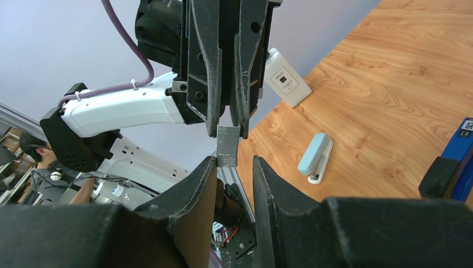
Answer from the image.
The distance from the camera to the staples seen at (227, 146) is 5.3 in.
